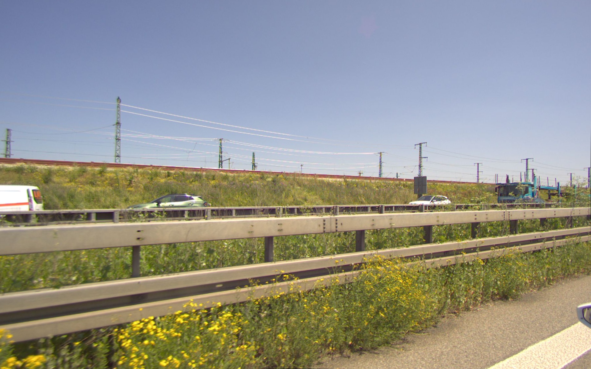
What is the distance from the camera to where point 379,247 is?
4.08 metres

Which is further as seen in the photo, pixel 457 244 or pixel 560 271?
pixel 560 271

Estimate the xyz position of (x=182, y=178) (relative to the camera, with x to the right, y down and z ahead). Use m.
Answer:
(-11.13, -0.74, 29.36)

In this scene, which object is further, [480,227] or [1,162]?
[1,162]

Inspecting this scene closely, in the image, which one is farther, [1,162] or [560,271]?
[1,162]

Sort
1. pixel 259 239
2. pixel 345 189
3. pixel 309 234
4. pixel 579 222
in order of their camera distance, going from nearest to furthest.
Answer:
pixel 259 239, pixel 309 234, pixel 579 222, pixel 345 189

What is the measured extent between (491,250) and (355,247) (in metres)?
2.36

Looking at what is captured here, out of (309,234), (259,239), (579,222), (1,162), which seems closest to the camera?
(259,239)

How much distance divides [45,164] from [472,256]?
3029 cm

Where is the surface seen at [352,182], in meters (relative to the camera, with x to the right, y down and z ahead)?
(7.30, -0.55, 40.09)

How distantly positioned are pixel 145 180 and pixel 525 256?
2771cm

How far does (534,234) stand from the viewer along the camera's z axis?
567 centimetres

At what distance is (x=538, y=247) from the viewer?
5.60 m

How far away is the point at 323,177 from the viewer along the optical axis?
129 ft

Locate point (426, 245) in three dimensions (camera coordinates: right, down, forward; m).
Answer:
(1.76, 0.77, 4.13)

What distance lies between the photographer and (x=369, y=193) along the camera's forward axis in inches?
1394

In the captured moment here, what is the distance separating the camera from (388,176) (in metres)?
48.2

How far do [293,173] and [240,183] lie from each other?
9107 mm

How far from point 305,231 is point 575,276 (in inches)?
204

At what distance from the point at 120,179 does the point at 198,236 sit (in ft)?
91.2

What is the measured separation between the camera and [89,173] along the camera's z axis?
2566cm

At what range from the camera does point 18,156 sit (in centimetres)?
2590

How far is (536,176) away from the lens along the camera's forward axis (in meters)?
30.9
